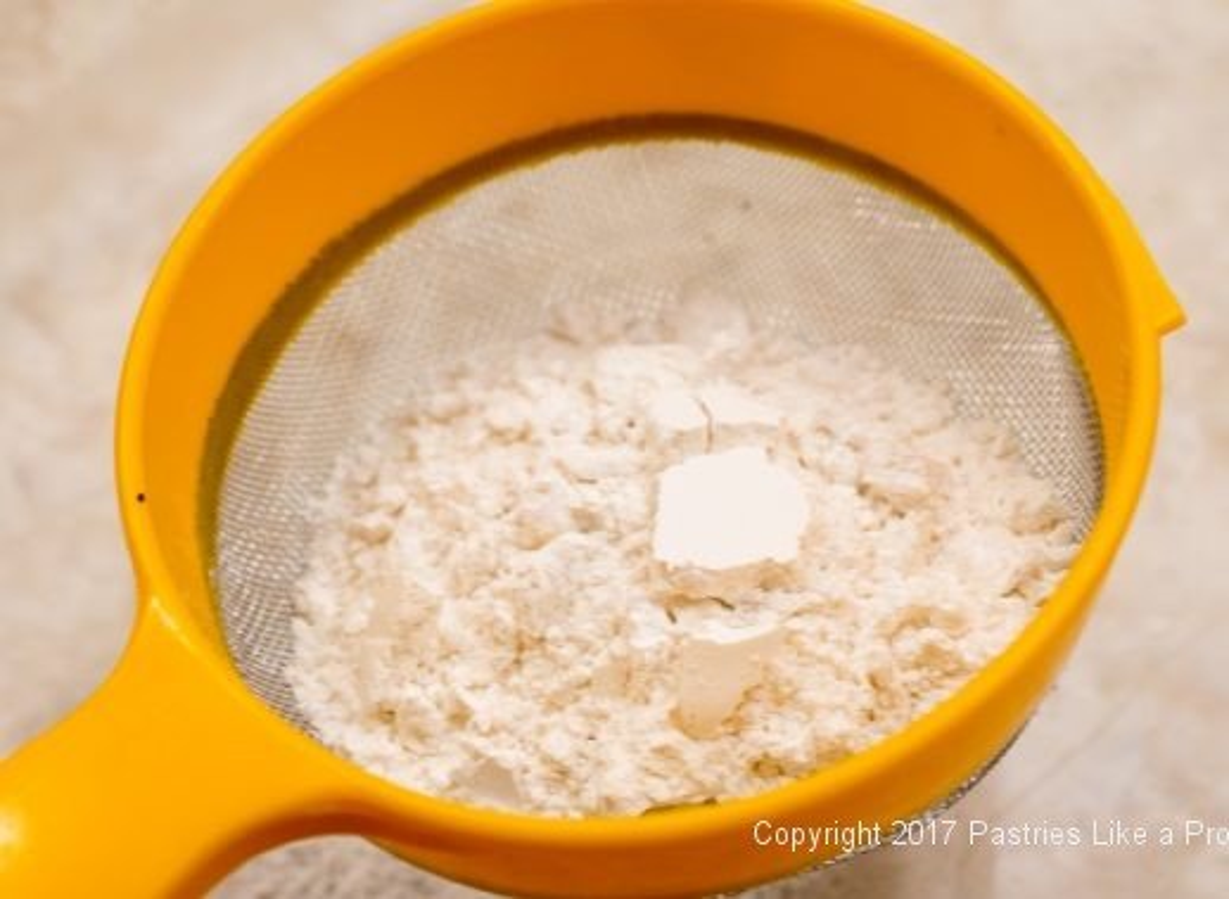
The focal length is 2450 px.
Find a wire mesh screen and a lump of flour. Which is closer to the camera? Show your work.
Wire mesh screen: at (620, 271), depth ≈ 42.0 cm
Lump of flour: at (658, 570), depth ≈ 35.7 cm
Depths: 35.7 < 42.0
Closer to the camera: lump of flour
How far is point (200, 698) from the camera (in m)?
0.317
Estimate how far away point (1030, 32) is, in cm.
46.7
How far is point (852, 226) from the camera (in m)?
0.404
